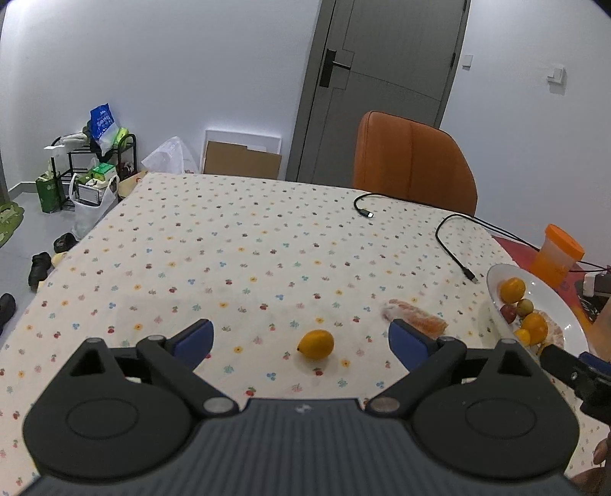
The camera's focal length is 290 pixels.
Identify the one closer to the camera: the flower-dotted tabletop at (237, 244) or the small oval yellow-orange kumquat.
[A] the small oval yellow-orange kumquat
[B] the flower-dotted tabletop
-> A
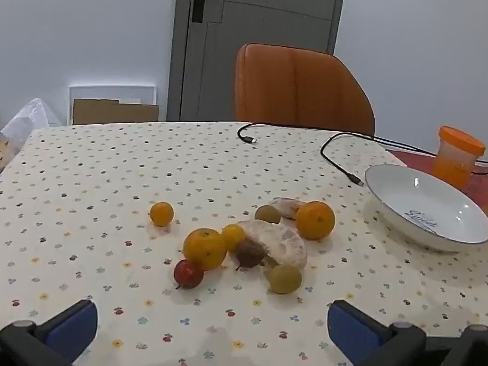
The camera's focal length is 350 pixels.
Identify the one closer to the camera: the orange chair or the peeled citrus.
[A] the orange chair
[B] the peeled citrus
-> B
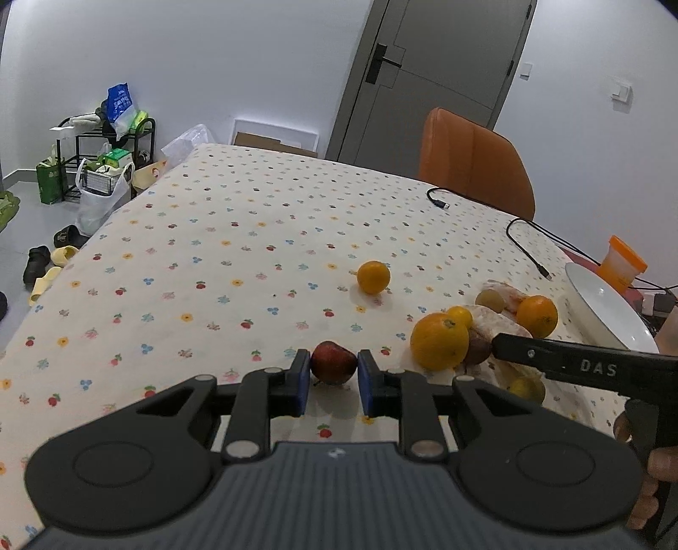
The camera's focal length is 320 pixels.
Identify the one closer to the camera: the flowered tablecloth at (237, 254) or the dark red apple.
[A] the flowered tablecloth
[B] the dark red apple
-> B
